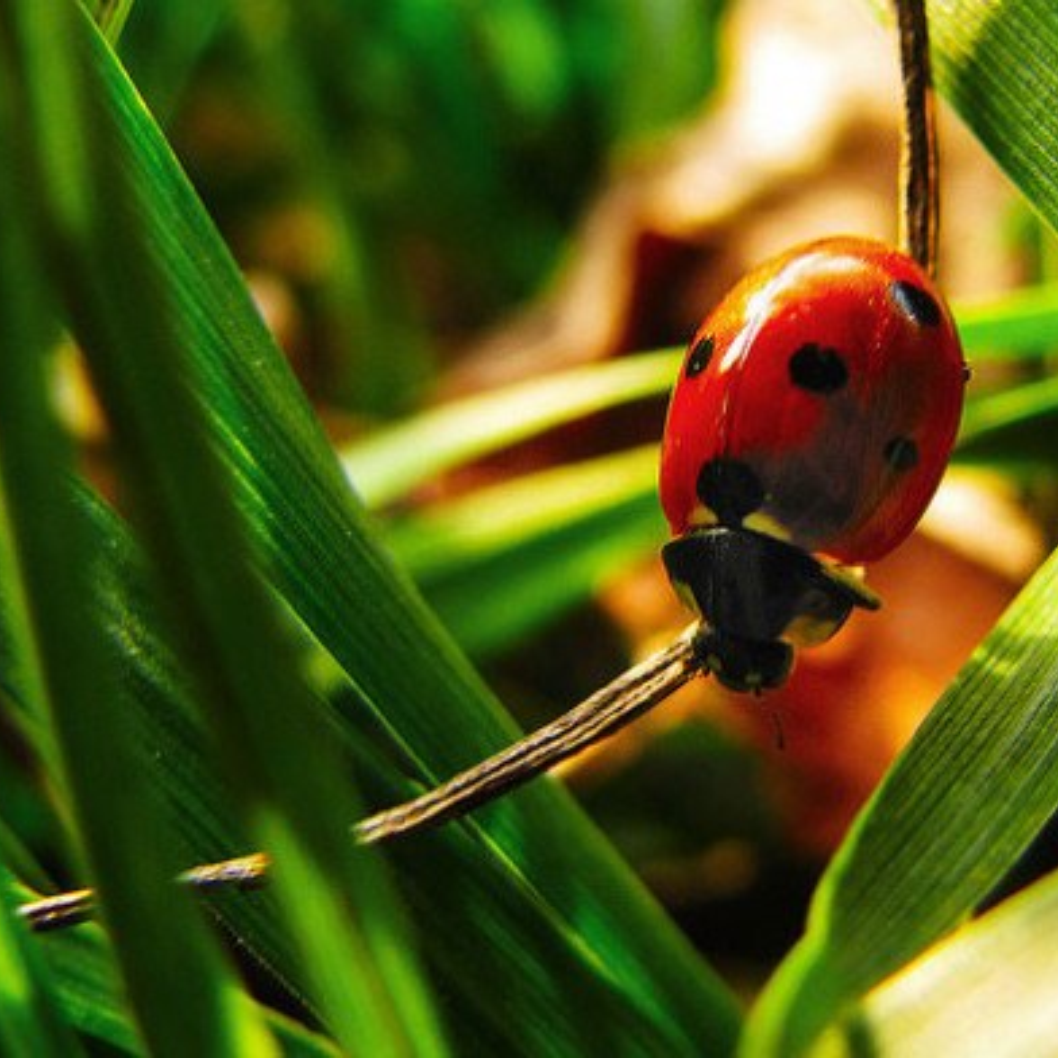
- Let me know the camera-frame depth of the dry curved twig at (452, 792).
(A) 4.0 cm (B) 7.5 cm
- (A) 4.0 cm
